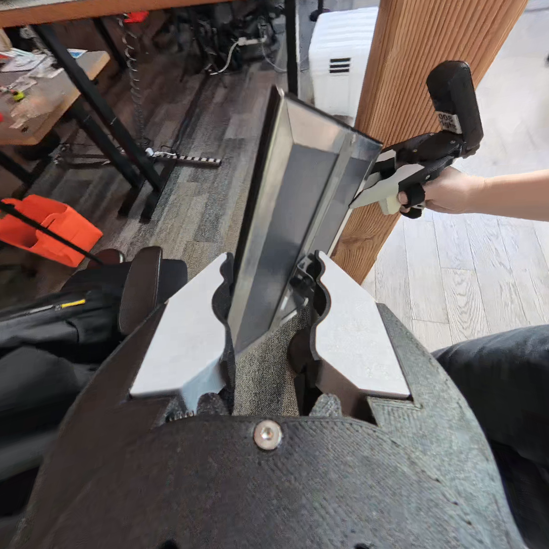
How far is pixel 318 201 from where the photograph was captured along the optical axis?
21.5 cm

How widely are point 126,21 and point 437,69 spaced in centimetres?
446.1

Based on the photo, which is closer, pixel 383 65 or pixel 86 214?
pixel 383 65

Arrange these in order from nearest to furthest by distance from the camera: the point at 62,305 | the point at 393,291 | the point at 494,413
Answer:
1. the point at 494,413
2. the point at 62,305
3. the point at 393,291

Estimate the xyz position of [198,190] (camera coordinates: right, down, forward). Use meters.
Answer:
(-0.548, -0.603, 1.656)

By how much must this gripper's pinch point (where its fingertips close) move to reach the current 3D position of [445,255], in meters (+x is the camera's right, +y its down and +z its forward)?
(0.916, -0.087, 1.077)

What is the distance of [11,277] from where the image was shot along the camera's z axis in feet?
4.951

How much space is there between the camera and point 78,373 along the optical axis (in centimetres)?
39.4

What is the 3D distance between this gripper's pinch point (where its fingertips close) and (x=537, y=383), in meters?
0.335

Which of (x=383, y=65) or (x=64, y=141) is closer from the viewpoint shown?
(x=383, y=65)

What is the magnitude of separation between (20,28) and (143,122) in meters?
0.778

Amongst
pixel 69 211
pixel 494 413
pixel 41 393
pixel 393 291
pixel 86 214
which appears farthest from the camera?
pixel 86 214

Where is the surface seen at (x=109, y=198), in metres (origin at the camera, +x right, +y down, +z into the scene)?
(-1.239, -0.571, 1.726)

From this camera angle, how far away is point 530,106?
63.40 inches

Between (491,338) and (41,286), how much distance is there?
2.139 meters

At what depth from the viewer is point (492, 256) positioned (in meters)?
1.198

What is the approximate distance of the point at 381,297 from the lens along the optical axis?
1.176 m

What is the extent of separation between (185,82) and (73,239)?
6.394 ft

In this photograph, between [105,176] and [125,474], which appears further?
[105,176]

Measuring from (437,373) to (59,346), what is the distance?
75.2 centimetres

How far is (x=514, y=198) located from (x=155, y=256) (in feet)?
2.315

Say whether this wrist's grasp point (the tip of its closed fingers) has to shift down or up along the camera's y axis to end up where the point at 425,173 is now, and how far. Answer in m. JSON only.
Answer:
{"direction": "up", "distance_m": 0.113}

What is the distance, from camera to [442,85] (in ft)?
0.862

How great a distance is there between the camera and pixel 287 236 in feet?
0.616

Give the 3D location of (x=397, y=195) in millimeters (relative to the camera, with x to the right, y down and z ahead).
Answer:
(173, -111, 325)

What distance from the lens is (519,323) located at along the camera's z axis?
105.2 centimetres

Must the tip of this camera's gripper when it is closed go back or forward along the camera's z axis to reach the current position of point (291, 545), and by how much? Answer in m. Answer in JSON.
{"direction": "back", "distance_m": 0.116}
